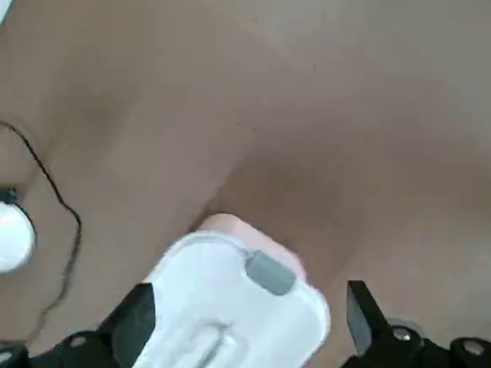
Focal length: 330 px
Input: State the lateral offset of the lid at (x=233, y=310) with respect to the gripper tips. A rough figure will do. Tell me briefly.
Output: It's 40 mm left.
Input: Gripper-frame vertical error to the lid at (x=233, y=310)? A rough figure will do. Tell me briefly.
Output: You need 154 mm down.
Input: Estimate how much forward motion is left before the fingertips come level with the lid at (x=233, y=310). A rough figure will do. Tell me briefly.
Output: Around 241 mm forward.
